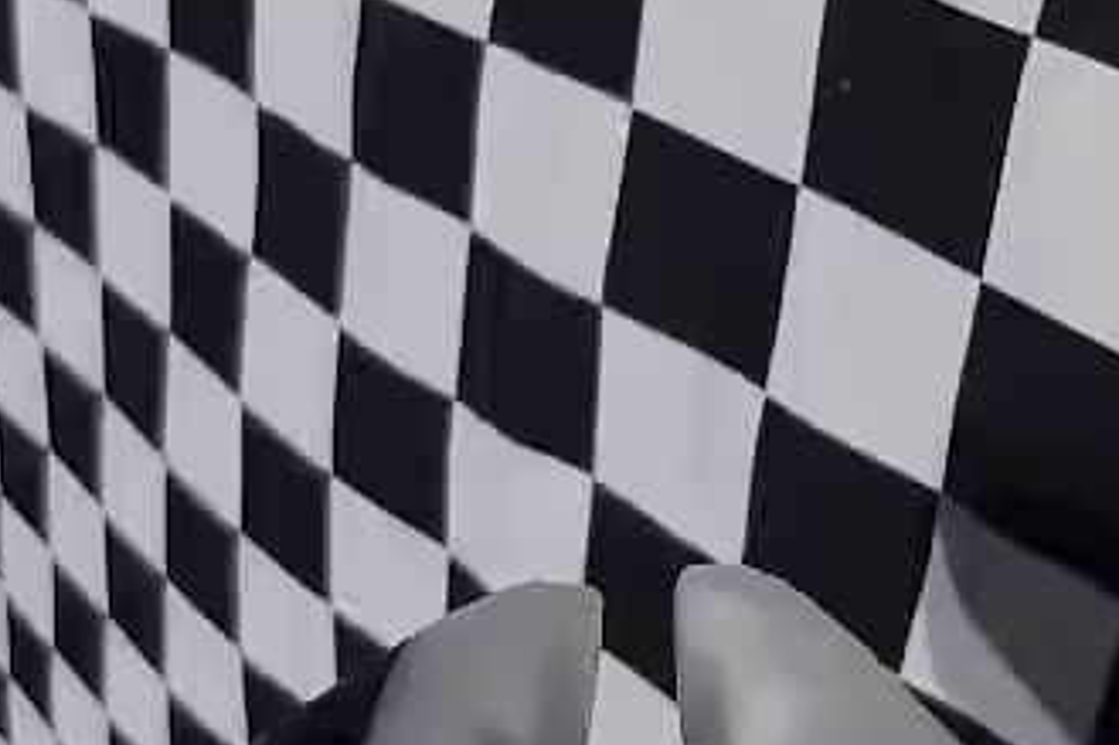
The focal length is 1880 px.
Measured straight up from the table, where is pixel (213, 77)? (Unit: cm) 0.0 cm
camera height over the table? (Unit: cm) 12.3 cm
